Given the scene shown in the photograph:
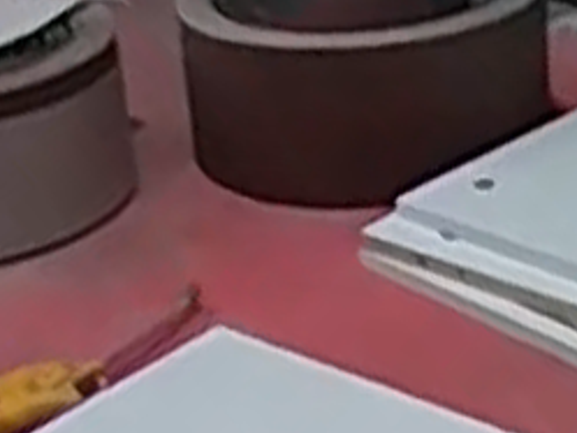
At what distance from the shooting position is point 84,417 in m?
0.88

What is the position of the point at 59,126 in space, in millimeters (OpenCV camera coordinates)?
(-155, -61, 1164)

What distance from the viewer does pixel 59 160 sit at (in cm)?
119.8

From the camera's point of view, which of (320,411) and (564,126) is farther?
(564,126)

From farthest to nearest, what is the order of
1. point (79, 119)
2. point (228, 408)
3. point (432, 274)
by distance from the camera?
point (79, 119), point (432, 274), point (228, 408)

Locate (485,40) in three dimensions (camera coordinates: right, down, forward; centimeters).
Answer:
(14.3, -12.8, 121.5)

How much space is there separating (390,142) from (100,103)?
0.21 metres

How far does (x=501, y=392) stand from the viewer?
44.24 inches

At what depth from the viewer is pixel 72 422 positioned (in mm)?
866

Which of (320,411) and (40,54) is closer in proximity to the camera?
(320,411)

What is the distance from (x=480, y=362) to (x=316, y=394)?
0.730ft

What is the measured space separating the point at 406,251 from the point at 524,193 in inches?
5.03

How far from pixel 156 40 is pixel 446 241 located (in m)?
0.36

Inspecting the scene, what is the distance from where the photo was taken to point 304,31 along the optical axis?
47.05 inches

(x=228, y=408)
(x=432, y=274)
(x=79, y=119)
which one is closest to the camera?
(x=228, y=408)

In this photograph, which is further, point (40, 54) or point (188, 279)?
point (40, 54)

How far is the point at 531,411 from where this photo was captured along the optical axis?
112.3 cm

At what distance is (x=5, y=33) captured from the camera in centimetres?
123.7

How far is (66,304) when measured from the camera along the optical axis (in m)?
1.12

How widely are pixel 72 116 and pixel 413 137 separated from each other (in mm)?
245

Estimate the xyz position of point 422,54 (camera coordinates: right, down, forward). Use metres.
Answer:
(0.097, -0.117, 1.210)

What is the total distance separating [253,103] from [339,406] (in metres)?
0.34

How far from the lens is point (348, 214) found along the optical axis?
118.2 cm
